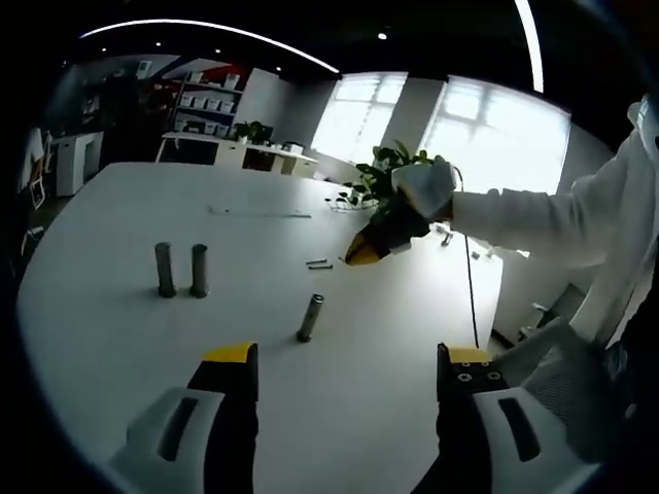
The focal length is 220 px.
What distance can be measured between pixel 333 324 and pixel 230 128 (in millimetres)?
5330

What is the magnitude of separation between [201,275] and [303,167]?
330.7 centimetres

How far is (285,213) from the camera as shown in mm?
591

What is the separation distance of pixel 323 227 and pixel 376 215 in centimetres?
28.5

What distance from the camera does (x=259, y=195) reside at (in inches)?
26.04

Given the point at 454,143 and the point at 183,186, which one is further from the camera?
the point at 454,143

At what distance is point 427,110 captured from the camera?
2318 mm

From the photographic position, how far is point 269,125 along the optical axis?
180.65 inches

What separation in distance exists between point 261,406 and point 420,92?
343.4 centimetres

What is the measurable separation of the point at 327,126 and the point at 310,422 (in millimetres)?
4517

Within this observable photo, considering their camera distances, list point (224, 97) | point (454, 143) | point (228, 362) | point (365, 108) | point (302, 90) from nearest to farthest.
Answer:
point (228, 362) < point (454, 143) < point (365, 108) < point (224, 97) < point (302, 90)

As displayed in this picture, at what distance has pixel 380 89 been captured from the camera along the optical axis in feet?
9.651

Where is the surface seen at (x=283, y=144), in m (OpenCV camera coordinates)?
(-1.100, -1.975, 3.592)

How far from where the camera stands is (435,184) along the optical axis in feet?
0.794

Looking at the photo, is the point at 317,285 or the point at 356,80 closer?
the point at 317,285

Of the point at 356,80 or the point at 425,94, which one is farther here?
the point at 356,80

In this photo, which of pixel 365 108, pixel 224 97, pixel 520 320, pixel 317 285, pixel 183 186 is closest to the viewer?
pixel 317 285

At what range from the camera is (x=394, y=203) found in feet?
1.034

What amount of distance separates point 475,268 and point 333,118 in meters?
3.991

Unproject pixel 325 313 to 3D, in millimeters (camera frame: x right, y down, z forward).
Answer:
(-24, 85, 294)

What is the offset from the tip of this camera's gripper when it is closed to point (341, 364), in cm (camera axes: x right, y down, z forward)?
(-0.6, 6.9, 10.8)

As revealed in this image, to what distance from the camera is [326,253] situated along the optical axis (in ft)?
1.509

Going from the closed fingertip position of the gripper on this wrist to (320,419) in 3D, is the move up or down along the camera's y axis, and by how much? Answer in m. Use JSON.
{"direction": "down", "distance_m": 0.094}

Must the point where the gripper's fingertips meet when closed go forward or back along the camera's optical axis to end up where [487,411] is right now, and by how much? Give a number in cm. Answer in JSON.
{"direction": "back", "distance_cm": 7.0}

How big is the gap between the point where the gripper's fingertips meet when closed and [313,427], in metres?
0.105

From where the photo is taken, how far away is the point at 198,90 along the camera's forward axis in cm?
295.0

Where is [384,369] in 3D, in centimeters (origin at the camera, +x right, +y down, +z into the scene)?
(5.0, 14.4, 23.5)
